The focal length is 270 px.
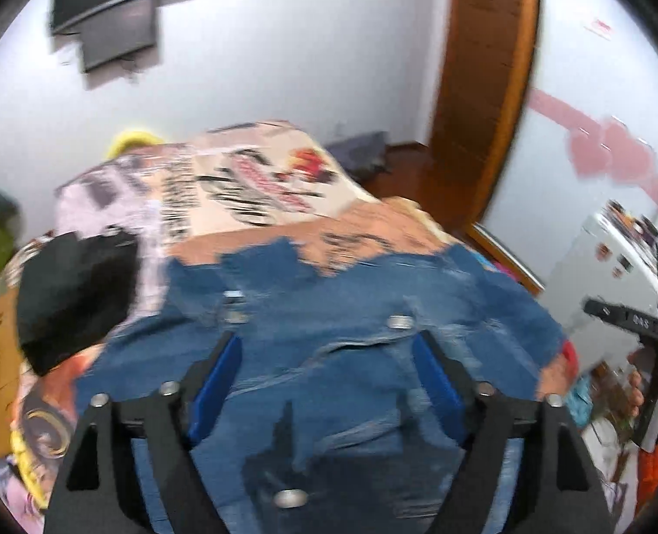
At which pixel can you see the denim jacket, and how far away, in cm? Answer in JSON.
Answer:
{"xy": [348, 367], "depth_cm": 23.1}

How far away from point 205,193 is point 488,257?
1.256m

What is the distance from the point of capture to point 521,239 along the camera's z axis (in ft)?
3.314

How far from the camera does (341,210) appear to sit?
0.544 meters

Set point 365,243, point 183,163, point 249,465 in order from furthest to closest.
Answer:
point 183,163
point 365,243
point 249,465

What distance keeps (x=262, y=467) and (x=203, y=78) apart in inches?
58.50

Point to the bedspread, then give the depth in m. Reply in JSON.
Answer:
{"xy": [257, 190], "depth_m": 0.558}

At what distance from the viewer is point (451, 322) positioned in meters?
0.240

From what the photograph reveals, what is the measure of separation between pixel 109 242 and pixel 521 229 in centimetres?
144.5

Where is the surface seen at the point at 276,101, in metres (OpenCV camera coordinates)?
(-0.300, -0.940, 1.286)

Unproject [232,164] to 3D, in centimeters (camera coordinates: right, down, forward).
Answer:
(-23.5, -24.9, 58.6)

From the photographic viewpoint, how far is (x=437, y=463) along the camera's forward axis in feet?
0.484

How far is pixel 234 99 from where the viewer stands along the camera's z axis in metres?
1.153

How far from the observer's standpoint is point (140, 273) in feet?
1.107

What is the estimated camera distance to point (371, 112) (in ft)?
5.437

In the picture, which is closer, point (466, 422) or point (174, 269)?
point (466, 422)

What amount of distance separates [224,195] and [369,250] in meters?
0.330

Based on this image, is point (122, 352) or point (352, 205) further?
point (352, 205)

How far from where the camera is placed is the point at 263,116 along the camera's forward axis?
1.310m
